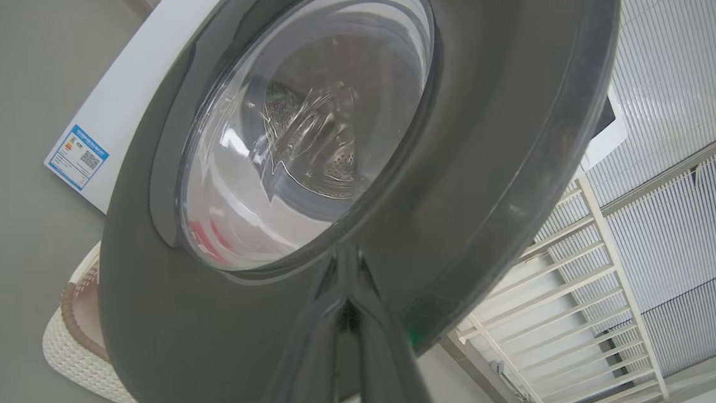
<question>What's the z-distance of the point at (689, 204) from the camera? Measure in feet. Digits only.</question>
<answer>4.6</answer>
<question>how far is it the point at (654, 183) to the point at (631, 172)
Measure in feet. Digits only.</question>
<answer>0.4</answer>
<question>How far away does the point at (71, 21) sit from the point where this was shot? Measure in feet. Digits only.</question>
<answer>2.5</answer>
